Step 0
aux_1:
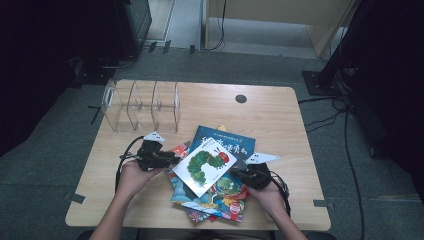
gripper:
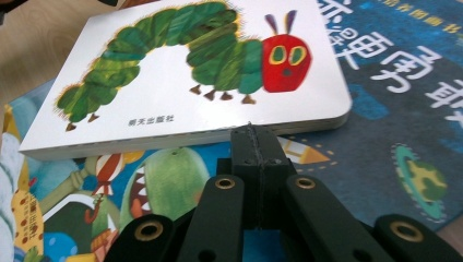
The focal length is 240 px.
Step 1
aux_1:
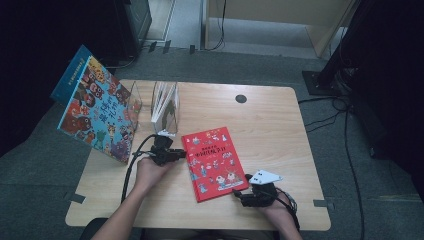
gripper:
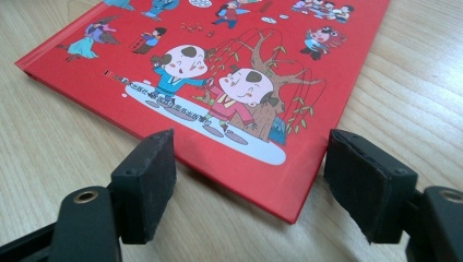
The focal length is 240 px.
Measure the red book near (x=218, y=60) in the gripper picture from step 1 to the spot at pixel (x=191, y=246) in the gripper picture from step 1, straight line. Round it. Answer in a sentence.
It comes to 9 cm.
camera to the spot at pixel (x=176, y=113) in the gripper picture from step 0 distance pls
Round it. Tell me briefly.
Depth: 12 cm.
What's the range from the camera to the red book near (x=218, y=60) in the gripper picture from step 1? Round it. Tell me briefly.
Close to 13 cm.
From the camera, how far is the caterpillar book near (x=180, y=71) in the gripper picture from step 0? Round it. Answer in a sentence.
That's 13 cm.
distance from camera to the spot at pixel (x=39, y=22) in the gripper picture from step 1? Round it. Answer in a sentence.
It's about 18 cm away.
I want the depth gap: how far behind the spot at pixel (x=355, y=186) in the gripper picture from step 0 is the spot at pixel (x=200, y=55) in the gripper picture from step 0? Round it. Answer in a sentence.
The spot at pixel (x=200, y=55) in the gripper picture from step 0 sits 4 cm further back.
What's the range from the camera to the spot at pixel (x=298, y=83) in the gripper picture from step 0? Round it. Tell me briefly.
Roughly 10 cm.
